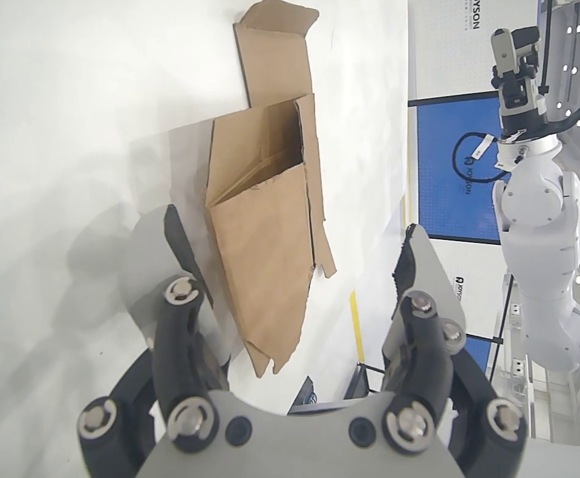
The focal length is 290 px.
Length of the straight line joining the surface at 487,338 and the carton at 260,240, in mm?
Approx. 4316 mm.
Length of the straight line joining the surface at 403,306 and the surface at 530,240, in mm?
Approx. 478 mm.
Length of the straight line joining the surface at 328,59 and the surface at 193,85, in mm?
Approx. 166 mm.
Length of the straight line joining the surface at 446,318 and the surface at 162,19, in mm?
Approx. 166 mm.
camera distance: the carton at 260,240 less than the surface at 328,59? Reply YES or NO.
YES.
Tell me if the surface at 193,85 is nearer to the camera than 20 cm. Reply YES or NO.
YES.
